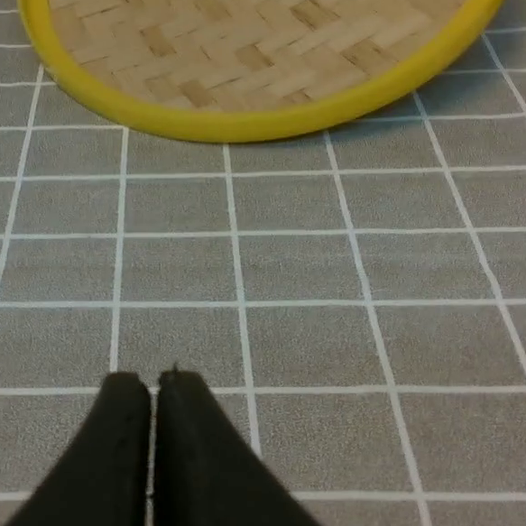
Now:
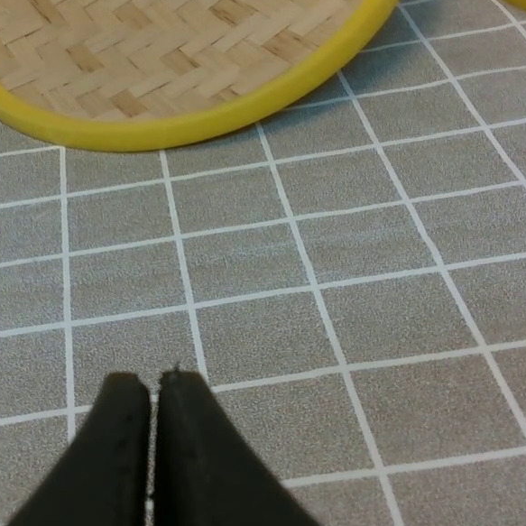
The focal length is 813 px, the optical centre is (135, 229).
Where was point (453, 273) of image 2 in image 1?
[511, 309]
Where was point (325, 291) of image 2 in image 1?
[378, 309]
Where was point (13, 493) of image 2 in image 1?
[49, 463]
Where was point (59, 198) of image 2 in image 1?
[119, 178]
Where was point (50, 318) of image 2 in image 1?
[99, 295]
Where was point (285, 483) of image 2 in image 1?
[315, 493]
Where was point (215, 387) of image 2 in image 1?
[259, 388]
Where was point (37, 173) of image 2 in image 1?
[98, 150]
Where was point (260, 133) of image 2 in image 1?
[326, 140]
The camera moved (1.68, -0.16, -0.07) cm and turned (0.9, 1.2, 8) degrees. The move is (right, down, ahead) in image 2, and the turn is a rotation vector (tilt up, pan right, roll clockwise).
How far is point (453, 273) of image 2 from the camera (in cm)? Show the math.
In image 1: (511, 309)
Lens distortion: small
Without the rotation = (511, 309) rotated by (-0.9, -1.2, -8) degrees = (499, 270)
Shift in x = 499 - 453 = 46 px
Pixels from centre = 499 - 135 = 364 px
Depth = (focal length · move right - pixels from centre · move ahead) / shift = (813 · 1.68 - 364 · (-0.07)) / 46 = (1365.84 - (-25.48)) / 46 = 1391.32 / 46 = 30.2 cm
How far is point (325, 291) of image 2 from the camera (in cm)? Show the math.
In image 1: (378, 309)
Lens distortion: small
Without the rotation = (378, 309) rotated by (-0.9, -1.2, -8) degrees = (370, 288)
Shift in x = 370 - 325 = 45 px
Pixels from centre = 370 - 135 = 235 px
Depth = (focal length · move right - pixels from centre · move ahead) / shift = (813 · 1.68 - 235 · (-0.07)) / 45 = (1365.84 - (-16.45)) / 45 = 1382.29 / 45 = 30.7 cm
